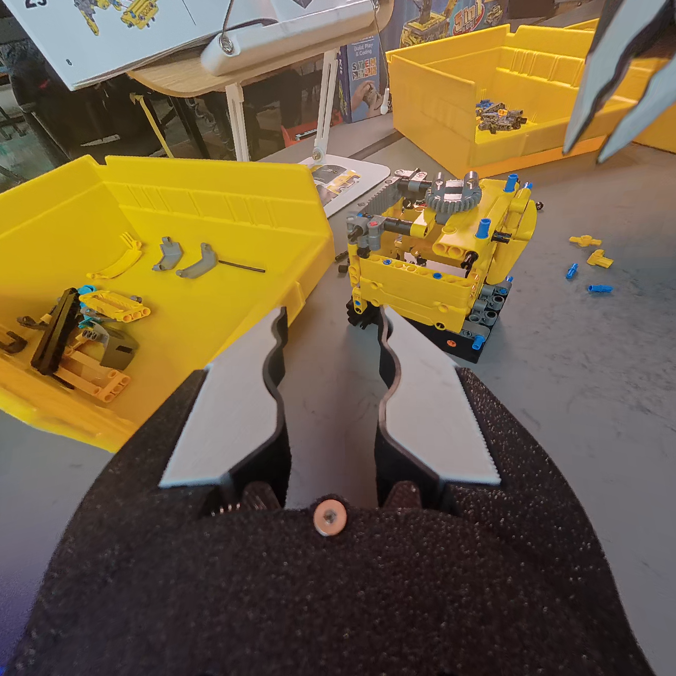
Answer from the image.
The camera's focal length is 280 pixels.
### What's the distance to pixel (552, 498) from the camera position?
5.9 cm

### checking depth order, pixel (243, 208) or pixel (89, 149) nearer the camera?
pixel (243, 208)

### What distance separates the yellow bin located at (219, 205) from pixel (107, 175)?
15.1 cm

